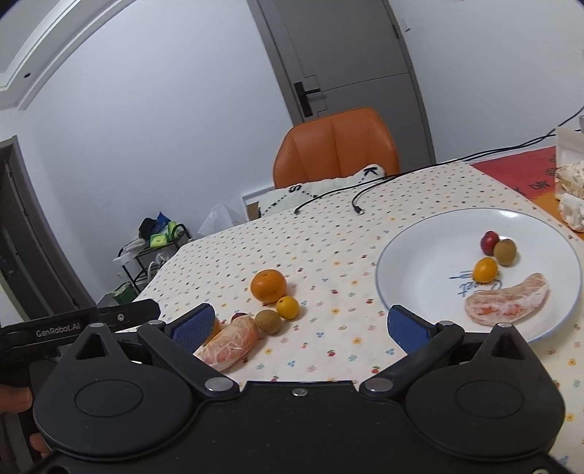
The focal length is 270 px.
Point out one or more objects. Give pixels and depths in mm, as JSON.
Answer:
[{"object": "pomelo segment", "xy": [507, 304], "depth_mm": 166}, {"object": "red fruit", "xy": [489, 241], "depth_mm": 242}, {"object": "brown fruit", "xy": [504, 251], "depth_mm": 220}, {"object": "yellow citrus", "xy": [484, 269], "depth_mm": 214}, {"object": "white plate", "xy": [420, 262], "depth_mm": 277}]

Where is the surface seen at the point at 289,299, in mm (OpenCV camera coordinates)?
(-12, 63, 289)

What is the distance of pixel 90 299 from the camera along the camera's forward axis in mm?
2155

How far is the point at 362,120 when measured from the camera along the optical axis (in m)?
0.87

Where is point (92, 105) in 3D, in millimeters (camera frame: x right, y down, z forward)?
(-1690, -1097, 1518)

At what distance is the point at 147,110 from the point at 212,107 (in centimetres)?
52.4

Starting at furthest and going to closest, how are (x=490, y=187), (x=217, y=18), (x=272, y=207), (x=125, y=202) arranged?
1. (x=125, y=202)
2. (x=217, y=18)
3. (x=272, y=207)
4. (x=490, y=187)

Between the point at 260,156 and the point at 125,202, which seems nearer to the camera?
the point at 260,156

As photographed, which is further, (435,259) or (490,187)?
(490,187)

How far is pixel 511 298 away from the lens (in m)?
0.17

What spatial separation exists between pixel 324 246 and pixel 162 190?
6.039 ft

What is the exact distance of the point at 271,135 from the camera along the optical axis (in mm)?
1689

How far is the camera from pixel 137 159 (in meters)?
1.74

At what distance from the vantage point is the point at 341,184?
2.950ft

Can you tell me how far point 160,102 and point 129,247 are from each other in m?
1.11

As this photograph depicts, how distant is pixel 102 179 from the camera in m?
1.80

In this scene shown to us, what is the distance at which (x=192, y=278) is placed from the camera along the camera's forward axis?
466mm

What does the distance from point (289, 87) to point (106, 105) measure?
146.0 centimetres
